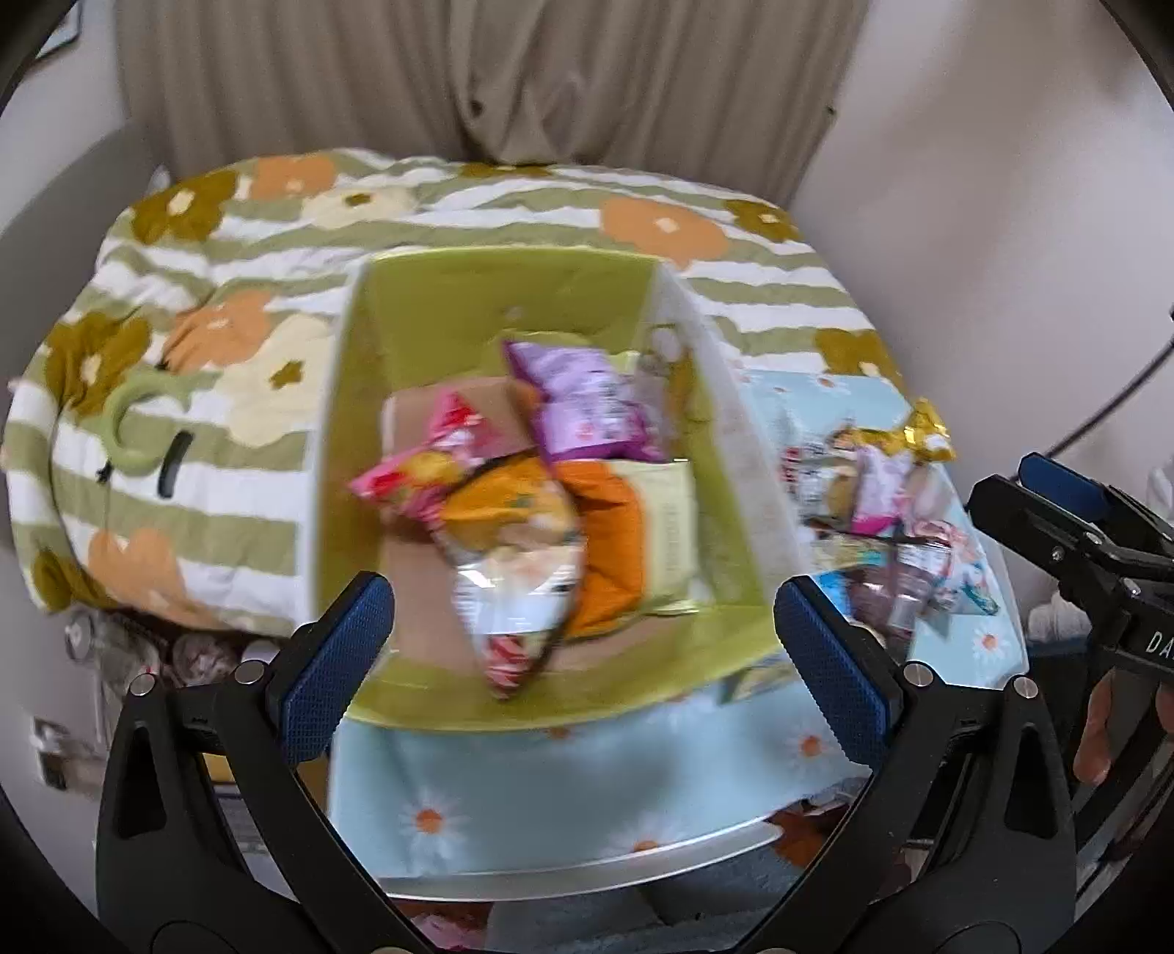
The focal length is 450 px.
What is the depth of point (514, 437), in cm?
37.0
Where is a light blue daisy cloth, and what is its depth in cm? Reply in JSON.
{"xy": [558, 793], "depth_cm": 23.1}
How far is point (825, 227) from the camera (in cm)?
114.1
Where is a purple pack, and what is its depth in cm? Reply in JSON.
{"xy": [588, 404], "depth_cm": 29.6}
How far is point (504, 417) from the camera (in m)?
0.377
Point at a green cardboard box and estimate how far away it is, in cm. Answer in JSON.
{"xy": [507, 301], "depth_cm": 35.6}
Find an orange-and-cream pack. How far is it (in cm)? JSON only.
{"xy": [632, 544], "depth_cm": 26.1}
